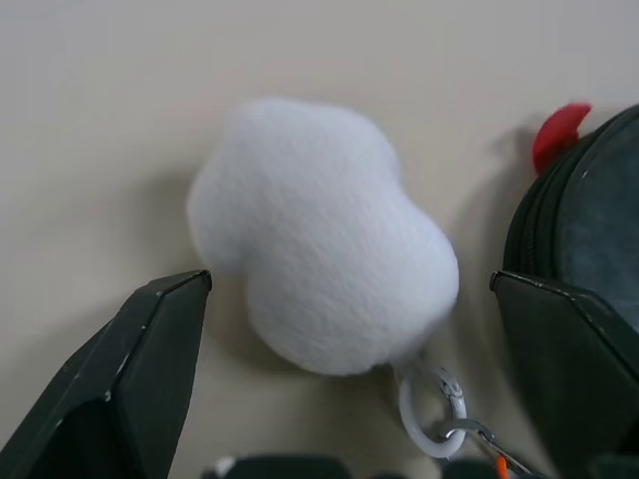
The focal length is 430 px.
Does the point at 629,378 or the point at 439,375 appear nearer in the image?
the point at 629,378

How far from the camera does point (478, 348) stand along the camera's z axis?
0.112 m

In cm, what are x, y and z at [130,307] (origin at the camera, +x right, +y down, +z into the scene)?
(-3.3, 1.2, 7.4)

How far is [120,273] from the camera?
10.6 centimetres

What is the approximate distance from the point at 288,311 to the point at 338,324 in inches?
0.42

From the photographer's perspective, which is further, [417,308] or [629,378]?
[417,308]

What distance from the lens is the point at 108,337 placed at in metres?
0.067

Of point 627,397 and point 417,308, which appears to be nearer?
point 627,397

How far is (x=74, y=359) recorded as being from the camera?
6.5cm

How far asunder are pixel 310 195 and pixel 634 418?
2.51 inches

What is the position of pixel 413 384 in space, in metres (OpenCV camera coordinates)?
(0.022, 0.035, 0.102)

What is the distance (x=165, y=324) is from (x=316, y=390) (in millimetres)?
45

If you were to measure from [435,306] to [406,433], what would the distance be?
3.4 centimetres

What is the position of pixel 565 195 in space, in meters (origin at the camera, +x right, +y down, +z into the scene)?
(0.064, -0.011, 0.111)

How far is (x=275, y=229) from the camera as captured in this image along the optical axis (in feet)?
0.288

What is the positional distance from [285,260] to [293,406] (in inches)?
1.50

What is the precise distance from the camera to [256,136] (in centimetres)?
9.1

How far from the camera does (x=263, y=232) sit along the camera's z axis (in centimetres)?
8.9

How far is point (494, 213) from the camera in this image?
0.438 feet

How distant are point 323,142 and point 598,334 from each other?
6.1 cm

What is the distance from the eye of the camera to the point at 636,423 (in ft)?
0.196
